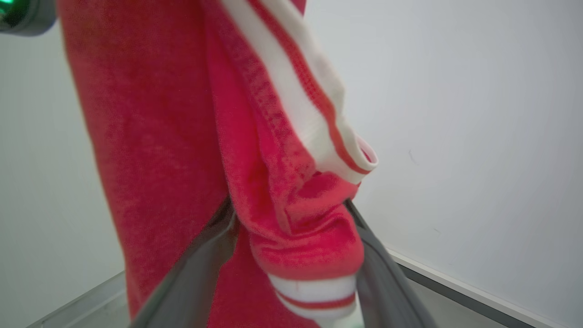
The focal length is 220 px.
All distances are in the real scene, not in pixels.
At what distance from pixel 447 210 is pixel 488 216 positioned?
77mm

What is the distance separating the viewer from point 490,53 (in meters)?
0.333

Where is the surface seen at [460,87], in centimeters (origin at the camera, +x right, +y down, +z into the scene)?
(30.8, -16.9, 38.2)

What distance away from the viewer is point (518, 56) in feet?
1.018

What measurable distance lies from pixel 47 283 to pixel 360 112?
2.446 feet

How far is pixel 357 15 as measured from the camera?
0.451m

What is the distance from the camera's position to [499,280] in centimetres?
47.5

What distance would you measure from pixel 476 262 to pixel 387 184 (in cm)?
26.9

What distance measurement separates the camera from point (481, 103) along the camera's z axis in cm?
37.0

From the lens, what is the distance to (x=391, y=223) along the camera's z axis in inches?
24.90

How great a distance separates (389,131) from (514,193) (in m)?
0.265

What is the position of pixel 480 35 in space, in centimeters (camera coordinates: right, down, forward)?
(30.8, -23.4, 33.2)

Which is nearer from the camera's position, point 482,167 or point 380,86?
point 482,167

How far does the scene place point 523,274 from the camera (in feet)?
1.422

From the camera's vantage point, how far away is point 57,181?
379 millimetres

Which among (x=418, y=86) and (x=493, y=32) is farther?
(x=418, y=86)

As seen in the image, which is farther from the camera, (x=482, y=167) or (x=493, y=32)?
(x=482, y=167)
